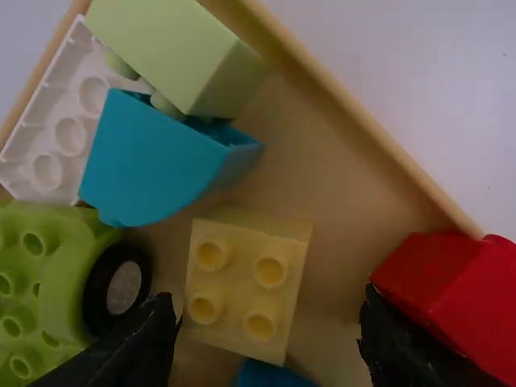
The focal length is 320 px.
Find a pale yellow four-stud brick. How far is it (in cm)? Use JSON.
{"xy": [246, 282], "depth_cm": 8.6}
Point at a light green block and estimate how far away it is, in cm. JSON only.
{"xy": [174, 52], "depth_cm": 6.8}
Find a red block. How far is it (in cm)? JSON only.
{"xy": [456, 291], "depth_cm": 6.4}
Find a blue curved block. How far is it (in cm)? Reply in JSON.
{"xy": [152, 160], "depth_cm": 7.4}
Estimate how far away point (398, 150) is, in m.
0.086
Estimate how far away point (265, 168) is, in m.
0.101
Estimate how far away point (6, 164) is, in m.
0.109
